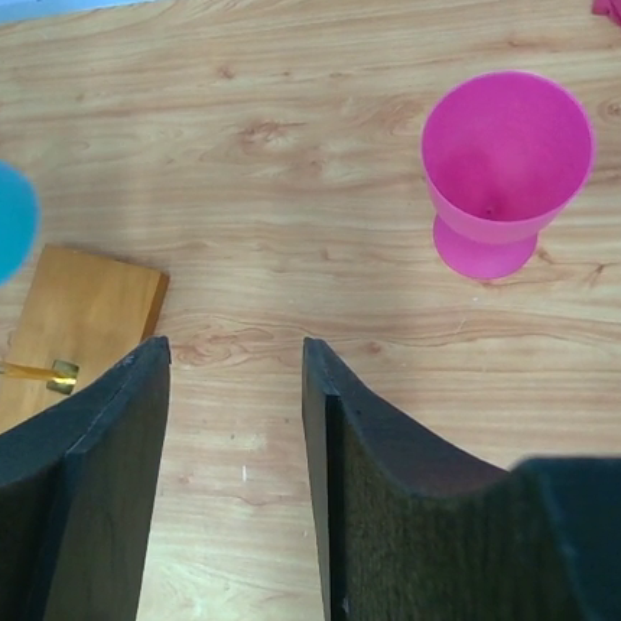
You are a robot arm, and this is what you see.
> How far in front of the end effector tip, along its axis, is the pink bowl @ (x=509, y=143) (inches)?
8.7 in.
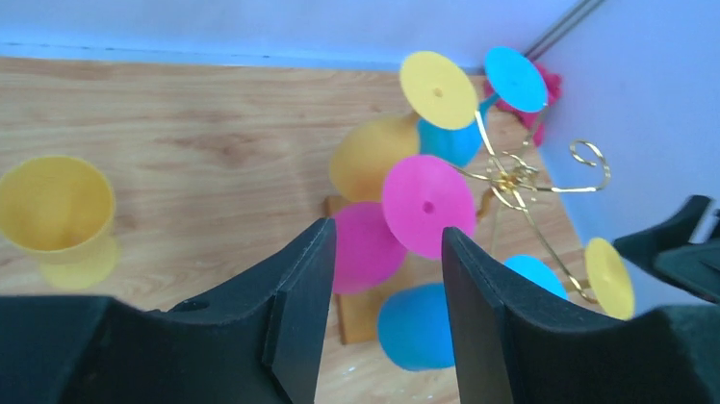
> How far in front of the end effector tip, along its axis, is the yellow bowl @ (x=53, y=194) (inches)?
5.4 in.
